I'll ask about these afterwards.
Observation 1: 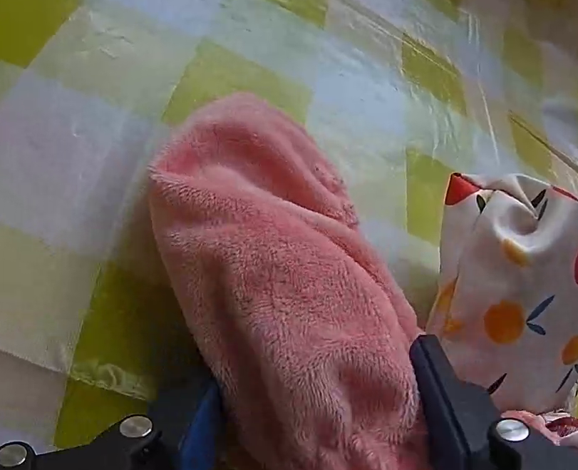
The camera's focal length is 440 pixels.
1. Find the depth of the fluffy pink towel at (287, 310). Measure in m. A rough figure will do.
0.10
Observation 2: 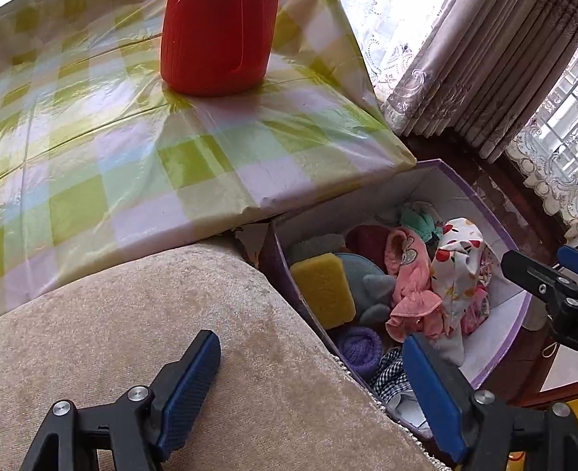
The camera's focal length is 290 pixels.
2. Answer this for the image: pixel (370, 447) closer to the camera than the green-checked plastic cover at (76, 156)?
Yes
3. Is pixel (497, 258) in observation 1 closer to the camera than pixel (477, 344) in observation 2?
Yes
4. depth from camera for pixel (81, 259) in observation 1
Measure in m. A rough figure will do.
0.12
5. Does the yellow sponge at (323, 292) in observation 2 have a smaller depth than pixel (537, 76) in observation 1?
Yes
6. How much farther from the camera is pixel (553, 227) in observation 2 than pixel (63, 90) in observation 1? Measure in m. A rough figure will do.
1.18
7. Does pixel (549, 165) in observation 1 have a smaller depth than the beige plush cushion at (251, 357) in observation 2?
No
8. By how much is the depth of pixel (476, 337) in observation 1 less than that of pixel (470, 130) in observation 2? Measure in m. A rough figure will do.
1.34
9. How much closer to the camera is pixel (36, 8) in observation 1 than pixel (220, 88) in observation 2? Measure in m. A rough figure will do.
0.16
